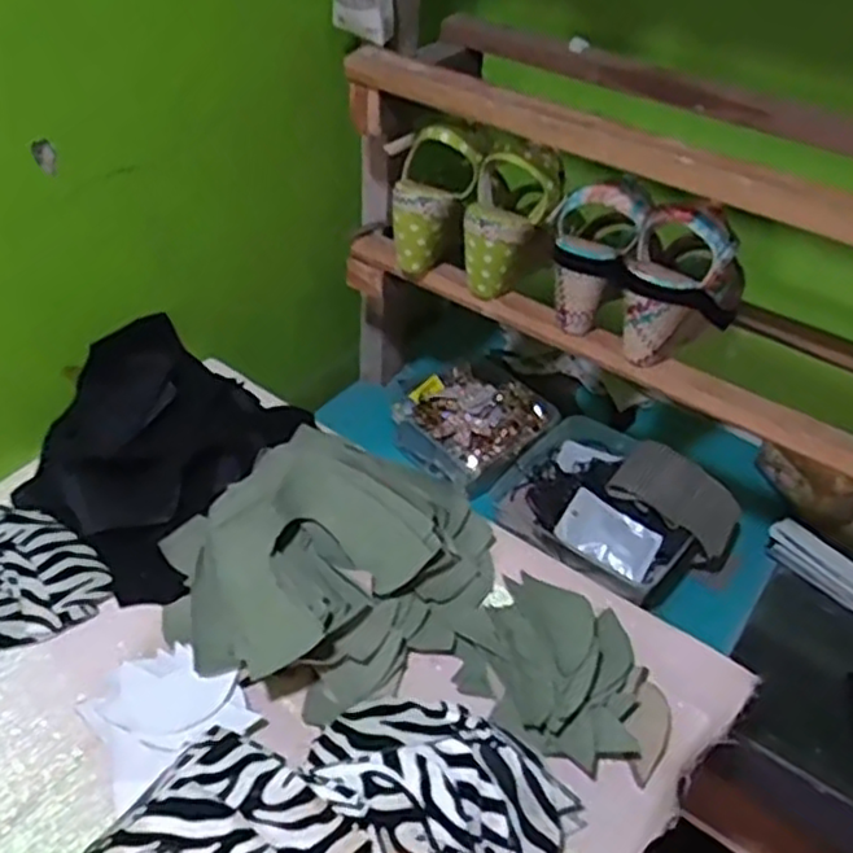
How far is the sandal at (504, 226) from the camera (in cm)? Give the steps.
Edges: (534, 144), (481, 299)
Physical span: about 16.0 cm
Span in pixels = sqrt((534 - 481)^2 + (299 - 144)^2) = 164 px
Focal length: about 820 px
Distance from the camera = focal length * physical span / span in pixels = 820 * 16.0 / 164 = 80.0 cm
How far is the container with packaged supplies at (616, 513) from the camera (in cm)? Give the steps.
Edges: (524, 453), (721, 568)
Physical span: about 24.9 cm
Span in pixels = sqrt((721 - 524)^2 + (568 - 453)^2) = 228 px
Distance from the camera = focal length * physical span / span in pixels = 820 * 24.9 / 228 = 89.6 cm
